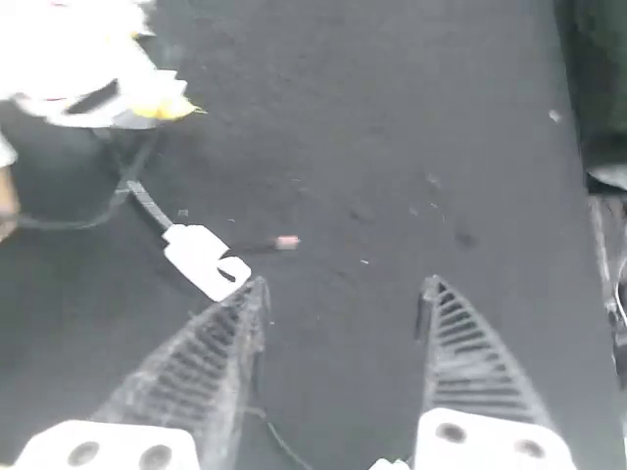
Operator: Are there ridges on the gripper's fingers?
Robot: Yes, both of the gripper's fingers have ridges.
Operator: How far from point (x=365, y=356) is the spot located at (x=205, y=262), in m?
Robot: 0.147 meters
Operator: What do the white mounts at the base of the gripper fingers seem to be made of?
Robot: Hard plastic, it seems.
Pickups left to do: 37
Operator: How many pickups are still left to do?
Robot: There are 37 pickups left to do.
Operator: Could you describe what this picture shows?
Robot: A two-fingered gripper hovers over a dark surface with a small white object, some thin cables, scattered specks and a bright, crumpled-looking white and yellow item in the corner.
